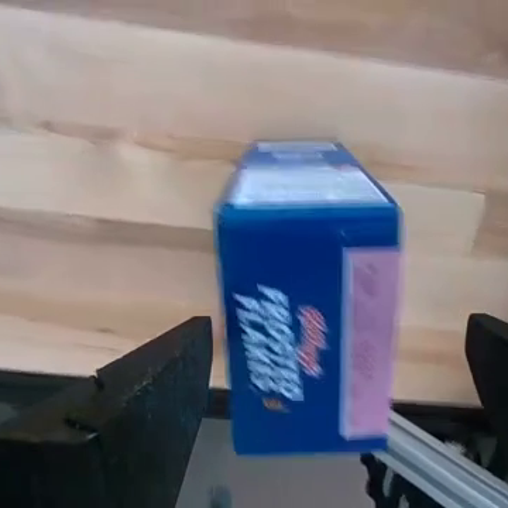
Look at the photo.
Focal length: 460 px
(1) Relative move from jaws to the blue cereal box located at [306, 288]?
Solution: left: 1.0 cm, up: 1.0 cm and forward: 0.4 cm
